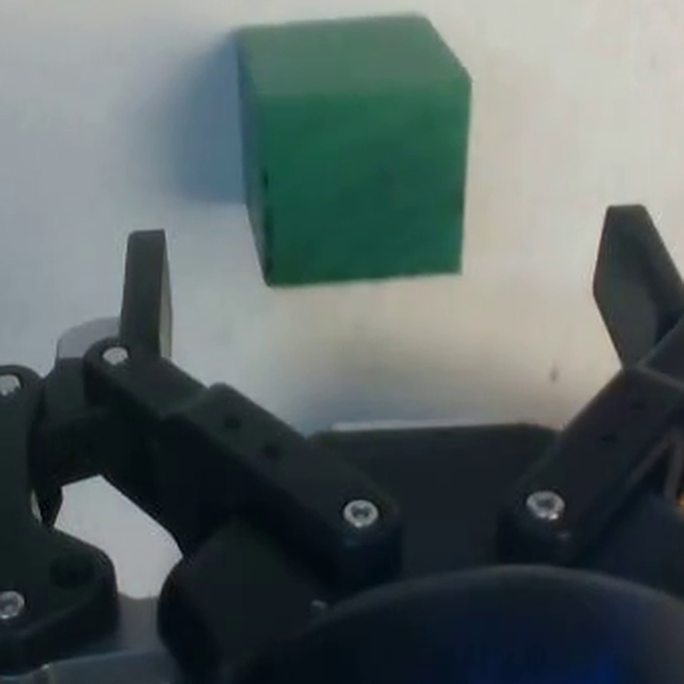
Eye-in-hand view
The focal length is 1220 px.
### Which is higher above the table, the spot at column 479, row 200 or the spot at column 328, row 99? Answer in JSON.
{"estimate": "spot at column 328, row 99"}

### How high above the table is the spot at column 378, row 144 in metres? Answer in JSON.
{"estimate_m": 0.051}

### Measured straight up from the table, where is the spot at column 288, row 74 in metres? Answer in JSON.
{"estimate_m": 0.036}

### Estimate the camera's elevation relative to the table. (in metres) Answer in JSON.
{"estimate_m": 0.320}

